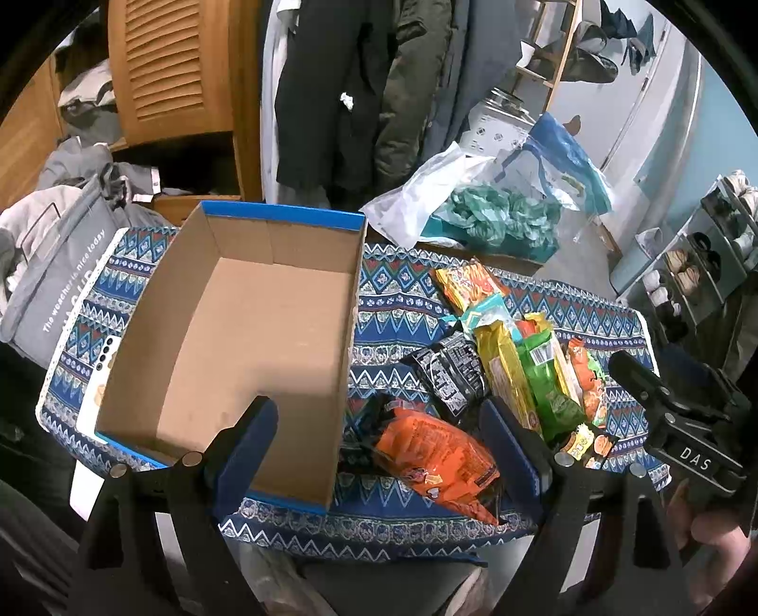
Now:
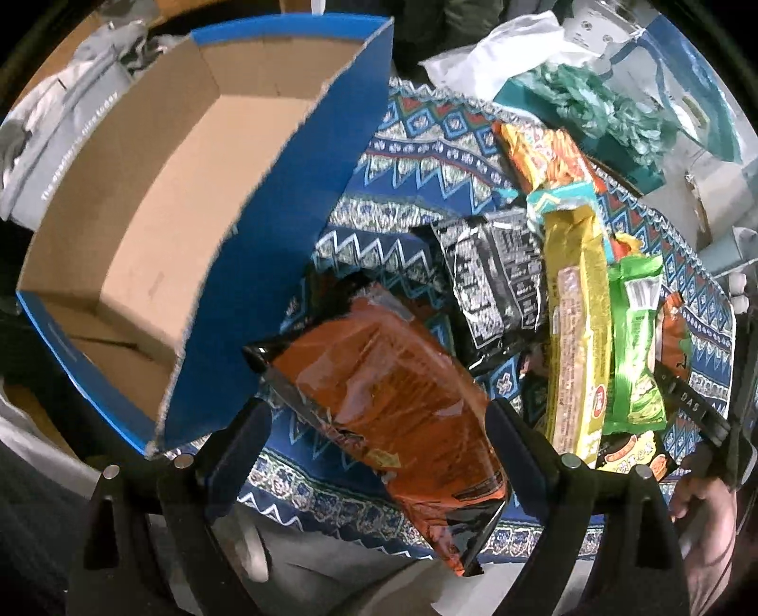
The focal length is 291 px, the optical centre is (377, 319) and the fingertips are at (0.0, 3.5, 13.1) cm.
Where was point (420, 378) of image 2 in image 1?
[443, 434]
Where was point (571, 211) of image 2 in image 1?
[488, 325]
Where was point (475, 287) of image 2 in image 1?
[446, 385]
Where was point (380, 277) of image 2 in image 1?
[390, 392]
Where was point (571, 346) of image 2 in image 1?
[506, 398]
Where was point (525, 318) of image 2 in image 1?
[477, 392]
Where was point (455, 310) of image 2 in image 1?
[437, 400]
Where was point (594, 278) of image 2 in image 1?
[509, 359]
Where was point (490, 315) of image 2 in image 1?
[457, 397]
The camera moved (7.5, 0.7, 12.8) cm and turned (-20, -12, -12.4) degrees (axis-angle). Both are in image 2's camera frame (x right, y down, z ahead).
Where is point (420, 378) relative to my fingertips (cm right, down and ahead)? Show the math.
In image 1: (443, 434)
Lens distortion: too large to triangulate
Depth by eye: about 11.8 cm
Right of the camera = (x - centre x) * depth / focal length = (420 - 377) * 11.8 / 291 = 1.7 cm
Down from the camera = (y - centre y) * depth / focal length = (378 - 319) * 11.8 / 291 = 2.4 cm
From the fingertips = (right, down, depth) - fingertips = (1.7, 2.4, 11.8) - (0.0, 3.5, 13.1) = (1.7, -1.1, -1.3) cm
Is that point where the fingertips would close? maybe
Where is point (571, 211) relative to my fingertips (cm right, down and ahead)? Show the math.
In image 1: (488, 325)
Lens distortion: too large to triangulate
Depth by eye: about 14.6 cm
Right of the camera: about 12.4 cm
Down from the camera: about -6.9 cm
From the fingertips = (right, down, depth) - fingertips = (12.4, -6.9, 14.6) - (0.0, 3.5, 13.1) = (12.4, -10.4, 1.5) cm
Is that point where the fingertips would close? no
